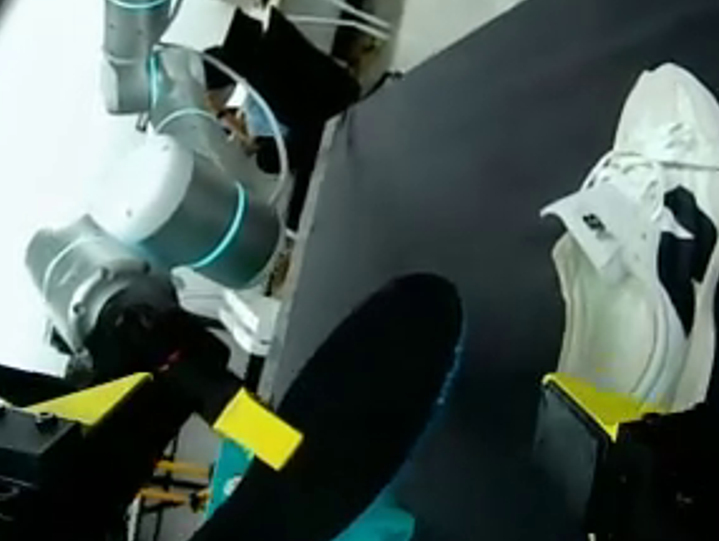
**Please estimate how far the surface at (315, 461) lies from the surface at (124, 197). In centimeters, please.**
about 31.5 centimeters

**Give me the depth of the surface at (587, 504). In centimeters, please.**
about 8.9 centimeters

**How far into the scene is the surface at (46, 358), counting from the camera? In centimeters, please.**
about 284.1 centimeters

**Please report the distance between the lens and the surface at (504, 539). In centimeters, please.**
about 44.7 centimeters

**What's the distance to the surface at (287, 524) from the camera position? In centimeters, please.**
about 21.8 centimeters

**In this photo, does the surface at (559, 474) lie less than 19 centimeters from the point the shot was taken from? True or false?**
true

